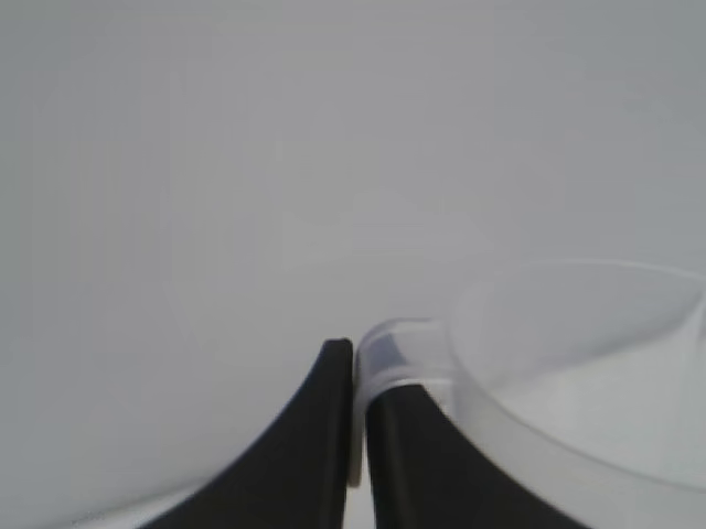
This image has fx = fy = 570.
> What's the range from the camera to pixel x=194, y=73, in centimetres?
28 cm
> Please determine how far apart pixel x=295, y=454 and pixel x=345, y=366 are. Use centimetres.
3 cm
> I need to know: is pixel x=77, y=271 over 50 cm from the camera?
no
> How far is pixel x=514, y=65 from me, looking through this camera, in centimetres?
30 cm
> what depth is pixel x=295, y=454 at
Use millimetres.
77 mm
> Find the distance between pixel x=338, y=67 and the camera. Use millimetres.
285 mm
